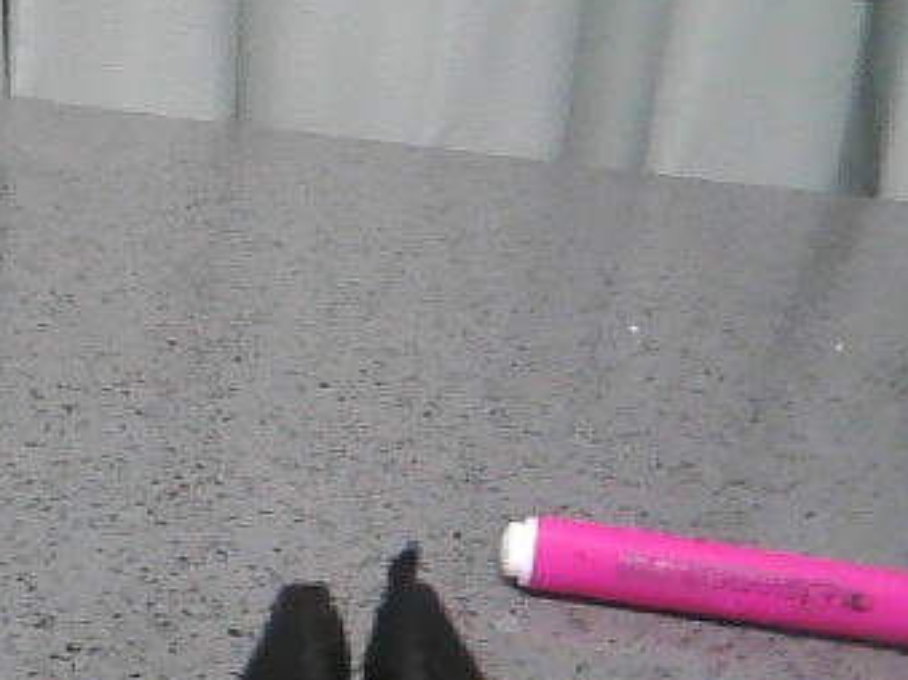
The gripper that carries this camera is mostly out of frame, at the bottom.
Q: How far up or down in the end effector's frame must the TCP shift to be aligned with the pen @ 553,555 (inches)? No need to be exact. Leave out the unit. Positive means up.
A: -3
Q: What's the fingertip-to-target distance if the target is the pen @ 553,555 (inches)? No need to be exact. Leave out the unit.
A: 7
